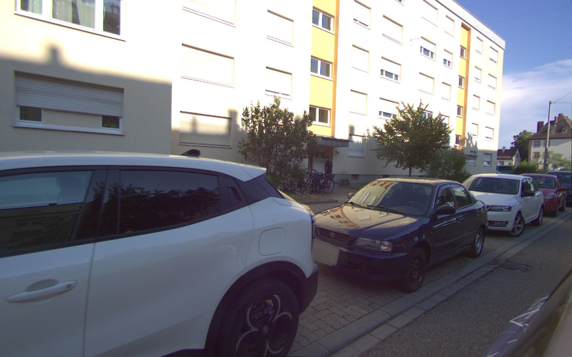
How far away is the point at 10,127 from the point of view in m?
7.56

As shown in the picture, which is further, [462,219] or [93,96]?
[93,96]

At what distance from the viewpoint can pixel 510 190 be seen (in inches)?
296

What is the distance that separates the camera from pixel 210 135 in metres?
13.6

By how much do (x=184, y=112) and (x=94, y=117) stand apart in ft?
14.4

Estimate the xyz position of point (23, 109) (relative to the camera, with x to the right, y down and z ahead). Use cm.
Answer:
(-716, -177, 820)

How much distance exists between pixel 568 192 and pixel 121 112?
16.8m

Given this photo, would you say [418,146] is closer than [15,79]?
No

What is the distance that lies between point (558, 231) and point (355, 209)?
6976 millimetres

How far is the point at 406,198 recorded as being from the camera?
5532mm

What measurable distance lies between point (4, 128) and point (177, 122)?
5.75 metres

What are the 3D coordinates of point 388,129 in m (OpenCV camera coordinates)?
(6.39, -2.62, 17.73)

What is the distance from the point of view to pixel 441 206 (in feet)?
13.8

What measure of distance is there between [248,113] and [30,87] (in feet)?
23.6

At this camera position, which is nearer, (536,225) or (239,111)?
(536,225)

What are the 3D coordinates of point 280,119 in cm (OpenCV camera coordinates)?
(-6, -246, 1350)

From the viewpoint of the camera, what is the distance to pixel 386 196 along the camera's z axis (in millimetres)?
5733

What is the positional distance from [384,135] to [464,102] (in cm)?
1600

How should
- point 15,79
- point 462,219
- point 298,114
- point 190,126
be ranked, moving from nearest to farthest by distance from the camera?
point 462,219, point 15,79, point 190,126, point 298,114

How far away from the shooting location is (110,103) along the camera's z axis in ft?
29.4

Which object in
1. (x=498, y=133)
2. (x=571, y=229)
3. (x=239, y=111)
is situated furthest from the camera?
(x=498, y=133)

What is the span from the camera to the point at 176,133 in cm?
1255

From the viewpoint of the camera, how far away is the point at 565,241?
6632 millimetres
